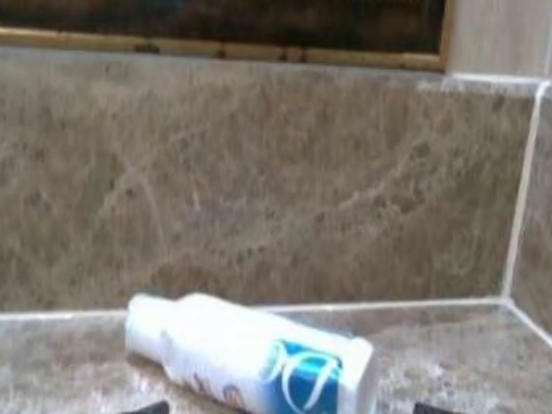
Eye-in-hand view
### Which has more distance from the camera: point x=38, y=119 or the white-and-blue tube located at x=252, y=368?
point x=38, y=119

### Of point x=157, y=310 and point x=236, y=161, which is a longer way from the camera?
point x=236, y=161

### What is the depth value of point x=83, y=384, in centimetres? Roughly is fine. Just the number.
27

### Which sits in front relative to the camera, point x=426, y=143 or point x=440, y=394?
point x=440, y=394

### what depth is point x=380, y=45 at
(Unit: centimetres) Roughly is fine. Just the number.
33

